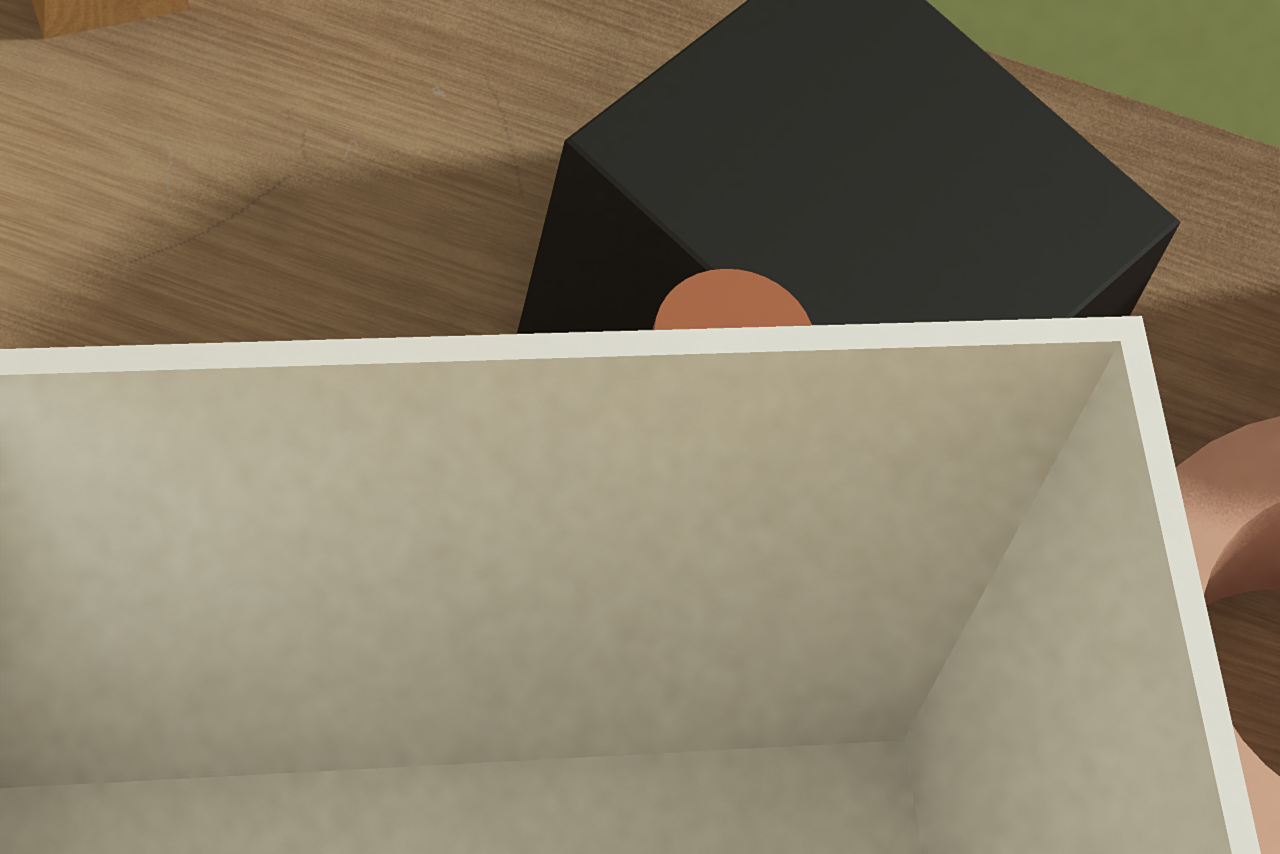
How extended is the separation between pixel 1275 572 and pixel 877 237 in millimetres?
131

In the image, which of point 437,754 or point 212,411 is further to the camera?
point 437,754

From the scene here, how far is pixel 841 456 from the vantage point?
61.7 cm

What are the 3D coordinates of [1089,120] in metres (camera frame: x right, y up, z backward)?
(0.106, 0.072, -0.826)

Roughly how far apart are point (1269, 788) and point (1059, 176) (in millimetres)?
131

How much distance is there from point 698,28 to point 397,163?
0.083 meters

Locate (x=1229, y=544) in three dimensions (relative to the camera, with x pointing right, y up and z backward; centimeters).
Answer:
(12.3, -2.4, -72.7)

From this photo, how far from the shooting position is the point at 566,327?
748 mm

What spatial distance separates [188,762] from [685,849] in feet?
0.338

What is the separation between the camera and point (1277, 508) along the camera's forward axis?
73.0cm

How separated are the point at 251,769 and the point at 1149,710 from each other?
0.206 metres

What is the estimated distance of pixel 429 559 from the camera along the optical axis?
0.633 meters

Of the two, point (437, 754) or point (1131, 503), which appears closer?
point (1131, 503)

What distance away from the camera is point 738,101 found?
2.332 feet

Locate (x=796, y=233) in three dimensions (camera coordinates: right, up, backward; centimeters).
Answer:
(3.1, 3.9, -69.8)

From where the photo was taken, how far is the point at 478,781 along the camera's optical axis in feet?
2.352

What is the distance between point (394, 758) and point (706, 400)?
0.152 m

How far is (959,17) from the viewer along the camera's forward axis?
123.5 centimetres

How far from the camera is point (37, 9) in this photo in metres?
0.791

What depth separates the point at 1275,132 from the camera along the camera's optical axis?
123.9cm
